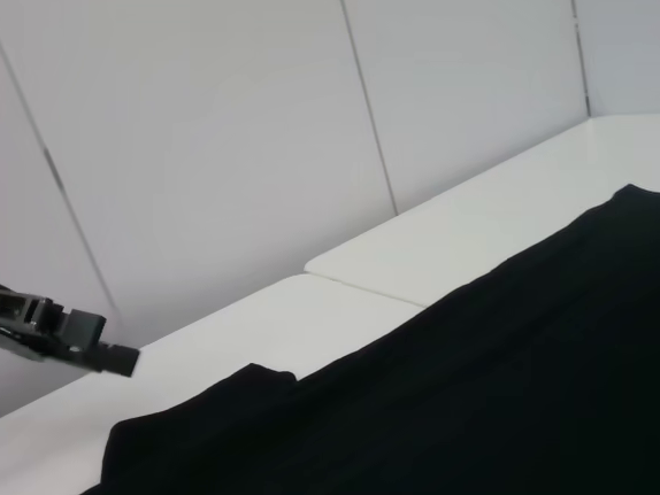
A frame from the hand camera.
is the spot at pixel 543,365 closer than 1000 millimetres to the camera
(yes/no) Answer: yes
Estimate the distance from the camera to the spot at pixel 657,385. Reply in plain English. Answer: Close to 434 millimetres.
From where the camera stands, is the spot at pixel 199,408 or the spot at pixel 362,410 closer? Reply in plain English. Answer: I'd say the spot at pixel 362,410.
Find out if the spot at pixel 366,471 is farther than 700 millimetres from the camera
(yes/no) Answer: no
